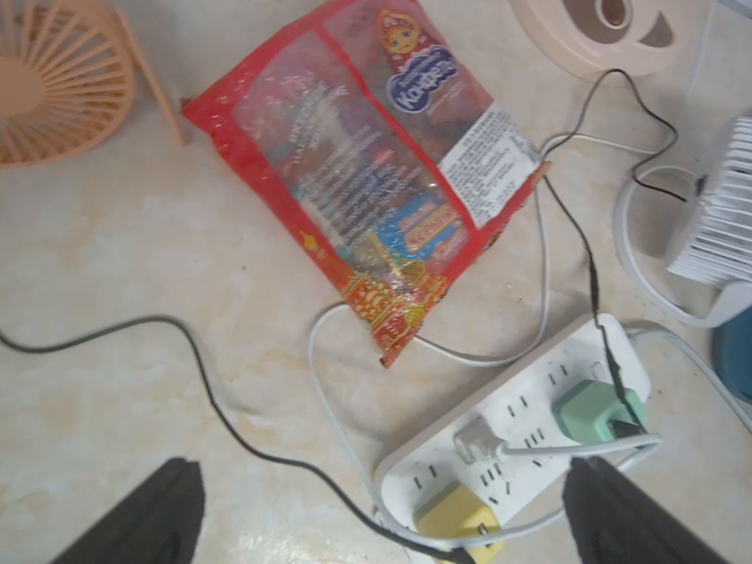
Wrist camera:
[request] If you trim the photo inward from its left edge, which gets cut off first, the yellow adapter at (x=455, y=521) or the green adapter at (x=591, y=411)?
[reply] the yellow adapter
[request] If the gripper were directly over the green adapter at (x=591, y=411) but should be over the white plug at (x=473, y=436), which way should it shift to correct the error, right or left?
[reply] left
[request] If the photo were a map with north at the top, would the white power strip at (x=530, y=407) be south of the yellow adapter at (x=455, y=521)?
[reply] no
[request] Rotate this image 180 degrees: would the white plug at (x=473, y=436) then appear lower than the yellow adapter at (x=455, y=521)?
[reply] yes
